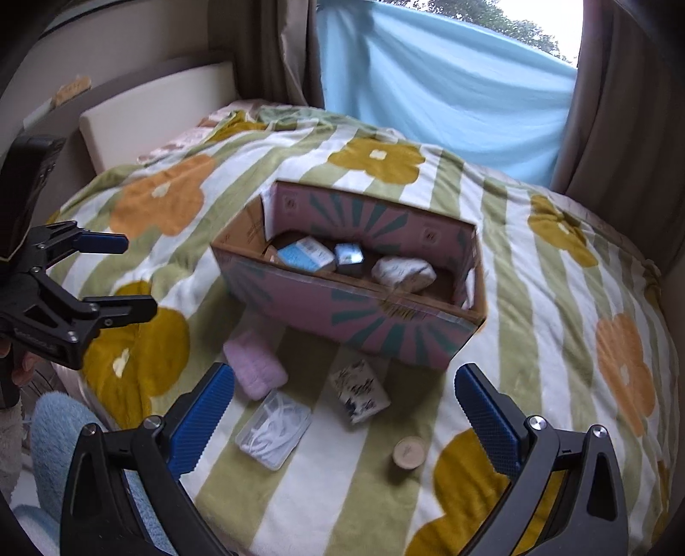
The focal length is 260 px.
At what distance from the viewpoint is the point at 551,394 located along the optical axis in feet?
0.809

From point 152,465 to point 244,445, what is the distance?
0.730 feet

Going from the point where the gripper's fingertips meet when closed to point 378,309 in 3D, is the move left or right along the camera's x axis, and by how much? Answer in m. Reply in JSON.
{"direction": "right", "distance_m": 0.034}

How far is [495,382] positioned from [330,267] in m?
0.270

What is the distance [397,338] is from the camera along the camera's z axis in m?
0.281

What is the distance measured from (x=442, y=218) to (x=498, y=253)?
22.5cm

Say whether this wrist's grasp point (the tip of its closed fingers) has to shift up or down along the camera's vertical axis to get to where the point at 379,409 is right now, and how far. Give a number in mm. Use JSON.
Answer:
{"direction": "down", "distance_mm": 89}

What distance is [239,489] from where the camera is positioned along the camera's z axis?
0.200m

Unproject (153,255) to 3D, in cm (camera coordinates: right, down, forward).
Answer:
(-36.2, -6.9, 41.1)

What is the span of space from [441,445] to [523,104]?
44.42 inches

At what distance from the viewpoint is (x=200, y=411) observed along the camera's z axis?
0.077 m

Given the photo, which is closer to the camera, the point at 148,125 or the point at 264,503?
the point at 264,503

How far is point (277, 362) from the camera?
0.929ft

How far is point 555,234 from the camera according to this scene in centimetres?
48.8

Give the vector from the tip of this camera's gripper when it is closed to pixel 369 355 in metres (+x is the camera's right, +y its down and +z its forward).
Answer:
(0.031, 0.040, 0.181)

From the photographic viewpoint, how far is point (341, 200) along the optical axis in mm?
371

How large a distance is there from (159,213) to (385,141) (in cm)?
64.5

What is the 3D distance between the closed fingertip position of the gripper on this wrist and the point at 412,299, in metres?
0.126

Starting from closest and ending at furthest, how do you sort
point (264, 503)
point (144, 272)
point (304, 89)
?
1. point (264, 503)
2. point (144, 272)
3. point (304, 89)

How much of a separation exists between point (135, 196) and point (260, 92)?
2.739 feet

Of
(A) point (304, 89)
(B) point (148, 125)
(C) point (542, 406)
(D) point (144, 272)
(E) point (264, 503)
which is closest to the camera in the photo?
(E) point (264, 503)

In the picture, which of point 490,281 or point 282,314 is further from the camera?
point 490,281

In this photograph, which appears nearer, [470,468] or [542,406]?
[470,468]

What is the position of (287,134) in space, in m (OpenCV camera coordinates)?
(-0.157, -0.456, 0.656)

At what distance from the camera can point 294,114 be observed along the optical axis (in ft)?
2.501

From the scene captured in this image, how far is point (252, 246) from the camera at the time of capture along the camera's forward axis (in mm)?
365

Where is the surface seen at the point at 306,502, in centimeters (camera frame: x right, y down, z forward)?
(-3.5, 20.9, 19.8)
